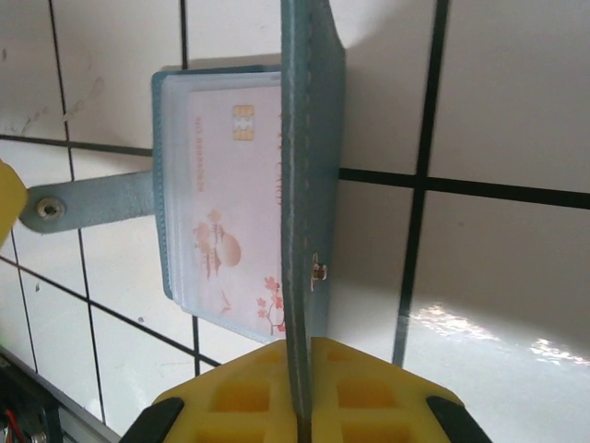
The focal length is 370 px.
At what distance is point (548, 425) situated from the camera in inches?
4.10

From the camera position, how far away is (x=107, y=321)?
229mm

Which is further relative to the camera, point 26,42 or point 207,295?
point 26,42

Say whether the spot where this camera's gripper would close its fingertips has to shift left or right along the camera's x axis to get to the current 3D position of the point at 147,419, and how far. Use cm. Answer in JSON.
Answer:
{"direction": "left", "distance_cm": 2.6}

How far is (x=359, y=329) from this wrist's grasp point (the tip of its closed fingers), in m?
0.04

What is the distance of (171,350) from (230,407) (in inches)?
5.47

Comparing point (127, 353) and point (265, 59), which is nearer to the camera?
point (265, 59)

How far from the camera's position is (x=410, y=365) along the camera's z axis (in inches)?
4.86

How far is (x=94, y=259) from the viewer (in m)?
0.22

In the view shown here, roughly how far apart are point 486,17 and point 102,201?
152mm

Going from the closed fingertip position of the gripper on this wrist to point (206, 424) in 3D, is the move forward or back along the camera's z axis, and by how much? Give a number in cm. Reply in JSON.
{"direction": "back", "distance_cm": 3.6}

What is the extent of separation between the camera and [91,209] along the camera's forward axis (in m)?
0.15

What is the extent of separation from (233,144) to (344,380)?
8.7cm

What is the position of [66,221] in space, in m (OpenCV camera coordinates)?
(-0.093, -0.002, 0.147)

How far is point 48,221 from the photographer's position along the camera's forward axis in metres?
0.14

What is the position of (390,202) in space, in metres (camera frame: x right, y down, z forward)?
(0.030, -0.007, 0.115)

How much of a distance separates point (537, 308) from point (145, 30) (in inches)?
7.09

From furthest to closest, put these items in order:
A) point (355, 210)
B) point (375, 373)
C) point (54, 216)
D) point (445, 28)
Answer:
point (54, 216) > point (355, 210) > point (445, 28) > point (375, 373)

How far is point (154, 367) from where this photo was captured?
0.690ft

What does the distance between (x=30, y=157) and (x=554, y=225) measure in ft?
0.93

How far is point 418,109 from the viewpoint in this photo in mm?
105

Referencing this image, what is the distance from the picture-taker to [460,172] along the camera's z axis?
0.10m

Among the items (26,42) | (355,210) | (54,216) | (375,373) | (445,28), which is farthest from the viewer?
(26,42)

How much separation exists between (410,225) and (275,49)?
7.6cm

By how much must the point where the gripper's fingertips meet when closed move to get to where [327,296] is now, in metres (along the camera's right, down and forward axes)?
(0.010, -0.009, 0.038)

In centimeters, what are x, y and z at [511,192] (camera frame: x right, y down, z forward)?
(5.8, -0.9, 9.7)
